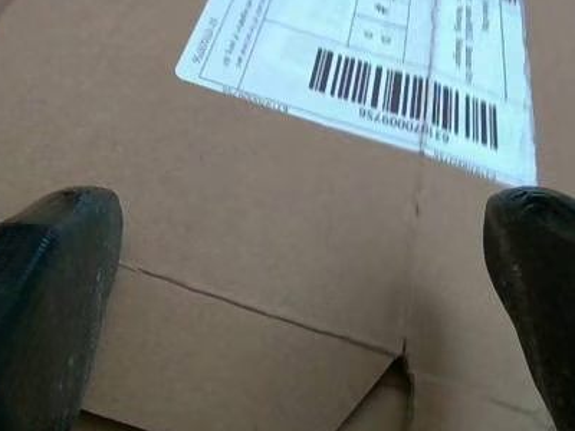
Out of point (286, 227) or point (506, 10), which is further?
point (506, 10)

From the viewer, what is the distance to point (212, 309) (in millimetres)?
106

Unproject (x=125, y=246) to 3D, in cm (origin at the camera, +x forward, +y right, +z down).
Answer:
(11.0, -3.1, 0.6)

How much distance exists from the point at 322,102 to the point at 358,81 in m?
0.014

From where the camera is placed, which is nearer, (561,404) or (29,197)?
(561,404)

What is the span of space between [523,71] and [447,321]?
0.295 feet

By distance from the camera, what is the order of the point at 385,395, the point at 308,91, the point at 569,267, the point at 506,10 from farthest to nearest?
the point at 506,10 → the point at 308,91 → the point at 385,395 → the point at 569,267

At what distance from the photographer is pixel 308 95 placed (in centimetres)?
14.2

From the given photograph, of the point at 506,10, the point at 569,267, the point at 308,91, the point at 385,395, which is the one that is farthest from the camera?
the point at 506,10

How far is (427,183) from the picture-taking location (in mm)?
133

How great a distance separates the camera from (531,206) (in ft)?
0.285

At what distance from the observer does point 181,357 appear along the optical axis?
0.101 m

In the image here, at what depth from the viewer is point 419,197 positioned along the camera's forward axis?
0.425 feet

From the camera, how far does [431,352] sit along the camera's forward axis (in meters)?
0.110

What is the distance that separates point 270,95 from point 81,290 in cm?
7.5

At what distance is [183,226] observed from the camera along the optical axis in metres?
0.115

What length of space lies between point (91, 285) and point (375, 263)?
0.185 feet

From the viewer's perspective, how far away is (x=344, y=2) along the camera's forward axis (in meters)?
0.167

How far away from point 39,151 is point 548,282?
98mm

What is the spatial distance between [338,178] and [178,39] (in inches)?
2.23

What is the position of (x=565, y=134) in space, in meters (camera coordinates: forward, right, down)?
(0.155, 0.074, -0.022)

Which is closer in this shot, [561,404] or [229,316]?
[561,404]

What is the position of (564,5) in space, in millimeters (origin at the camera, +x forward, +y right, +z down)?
(197, 95, -73)
